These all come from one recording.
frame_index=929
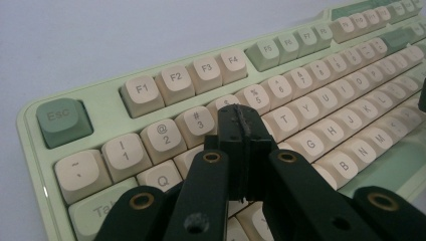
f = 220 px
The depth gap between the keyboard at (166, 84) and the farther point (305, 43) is 4 cm.
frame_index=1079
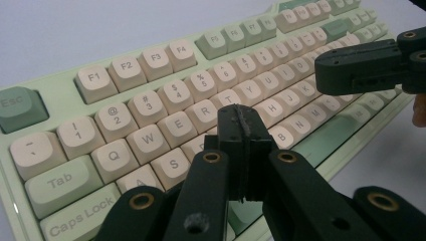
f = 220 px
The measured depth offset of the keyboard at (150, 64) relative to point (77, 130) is 3 cm.
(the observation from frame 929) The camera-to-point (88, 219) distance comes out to 8 cm.
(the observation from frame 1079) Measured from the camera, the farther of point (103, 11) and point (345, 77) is point (103, 11).
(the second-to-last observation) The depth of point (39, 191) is 9 cm.
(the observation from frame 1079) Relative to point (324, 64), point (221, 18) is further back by 11 cm.
